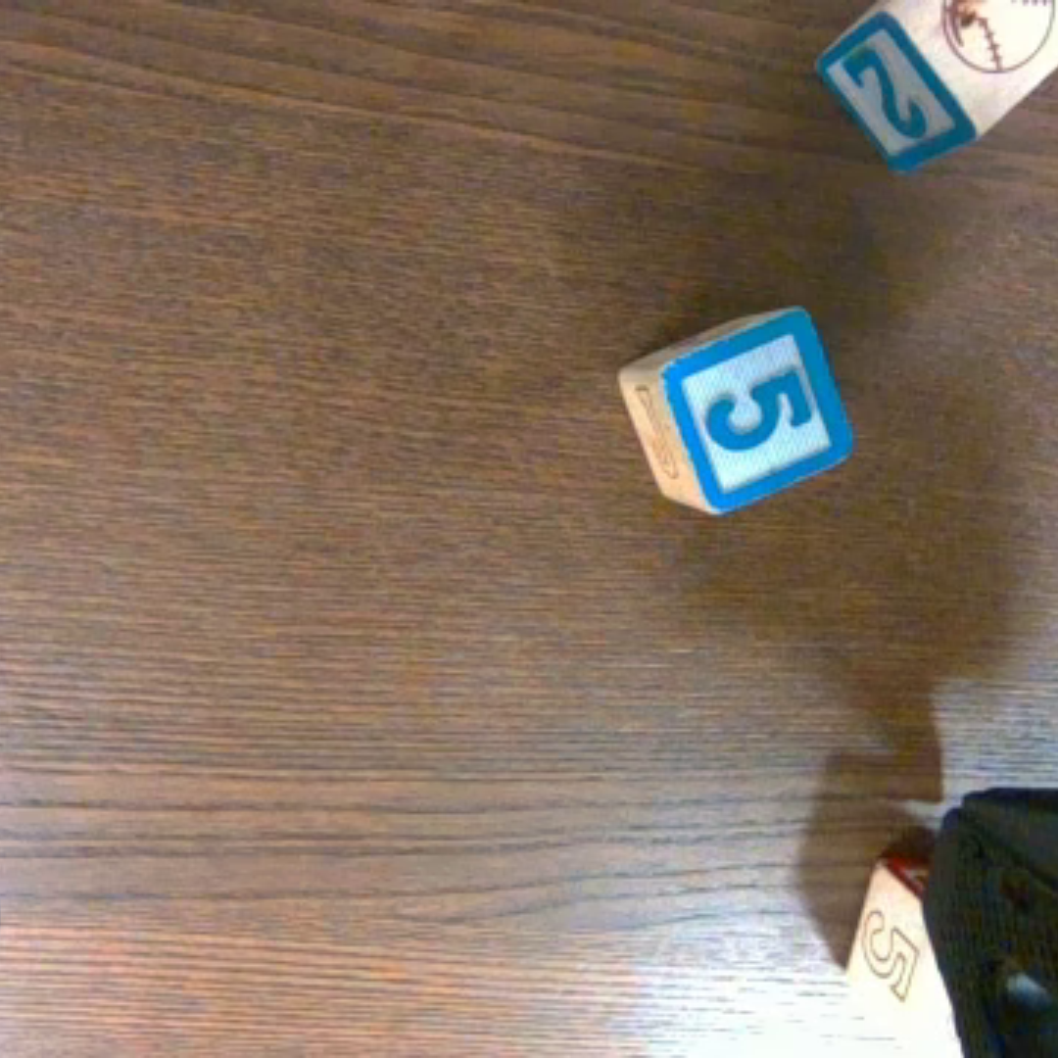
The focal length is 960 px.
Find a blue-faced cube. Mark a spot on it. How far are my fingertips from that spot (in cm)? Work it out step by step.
Where the fingertips would meet: pixel (457, 869), depth ≈ 9.5 cm
Blue-faced cube: pixel (736, 409), depth ≈ 17.5 cm
Forward = object depth - fingertip depth = 17.5 - 9.5 = 8.0 cm
Right of the fingertips ≈ 5.0 cm
Down from the fingertips ≈ -5.6 cm
Total distance = √(forward² + right² + down²) = √(8.0² + 5.0² + (-5.6)²) = 11.0 cm
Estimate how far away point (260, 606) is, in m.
0.203
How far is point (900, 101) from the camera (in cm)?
18.4
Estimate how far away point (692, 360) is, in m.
0.173
